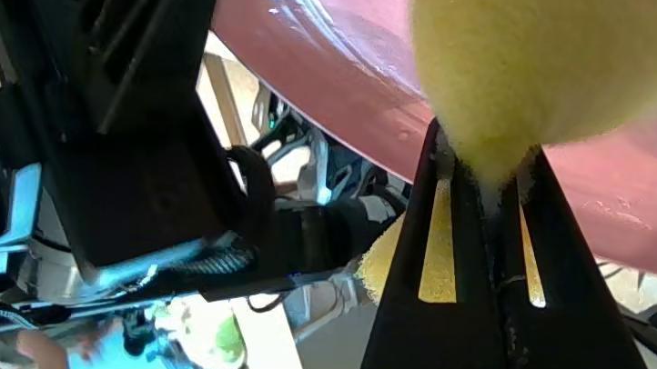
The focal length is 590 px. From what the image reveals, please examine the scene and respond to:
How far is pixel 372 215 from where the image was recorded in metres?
0.605

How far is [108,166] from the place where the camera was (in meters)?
0.240

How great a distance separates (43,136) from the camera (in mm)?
235

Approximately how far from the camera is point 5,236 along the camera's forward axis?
0.274 m

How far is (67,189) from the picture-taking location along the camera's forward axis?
233mm
